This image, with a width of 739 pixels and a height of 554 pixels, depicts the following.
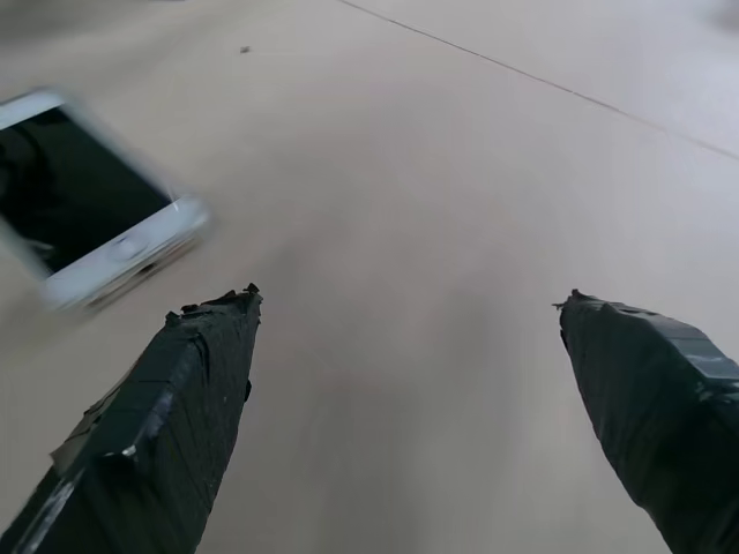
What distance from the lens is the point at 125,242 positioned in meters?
0.16

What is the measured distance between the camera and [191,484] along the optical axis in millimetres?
65

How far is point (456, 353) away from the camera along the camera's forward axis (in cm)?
13.1

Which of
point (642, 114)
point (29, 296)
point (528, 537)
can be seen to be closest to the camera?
point (528, 537)

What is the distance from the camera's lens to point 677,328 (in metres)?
0.07

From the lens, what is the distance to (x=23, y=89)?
0.21m

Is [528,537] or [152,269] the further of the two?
[152,269]

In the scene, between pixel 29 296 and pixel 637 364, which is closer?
pixel 637 364

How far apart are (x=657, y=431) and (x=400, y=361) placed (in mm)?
73

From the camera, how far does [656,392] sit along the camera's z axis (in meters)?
0.07

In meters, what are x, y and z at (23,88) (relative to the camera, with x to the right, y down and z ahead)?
(-0.162, -0.090, 0.215)

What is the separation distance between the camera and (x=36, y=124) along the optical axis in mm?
195

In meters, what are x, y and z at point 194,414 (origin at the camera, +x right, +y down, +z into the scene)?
(-0.024, 0.020, 0.066)

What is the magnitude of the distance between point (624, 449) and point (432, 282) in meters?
0.08

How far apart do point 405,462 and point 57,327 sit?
0.374ft

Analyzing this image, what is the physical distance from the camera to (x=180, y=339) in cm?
6.9

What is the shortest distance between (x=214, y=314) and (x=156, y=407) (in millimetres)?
27

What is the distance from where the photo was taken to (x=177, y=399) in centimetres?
6.0

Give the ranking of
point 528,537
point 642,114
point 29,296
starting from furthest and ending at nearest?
point 642,114
point 29,296
point 528,537

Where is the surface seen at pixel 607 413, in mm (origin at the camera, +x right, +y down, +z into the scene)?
(44, 25, 81)

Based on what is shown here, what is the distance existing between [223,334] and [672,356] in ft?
0.23

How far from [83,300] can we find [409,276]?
0.346 ft

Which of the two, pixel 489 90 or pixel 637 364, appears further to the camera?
pixel 489 90
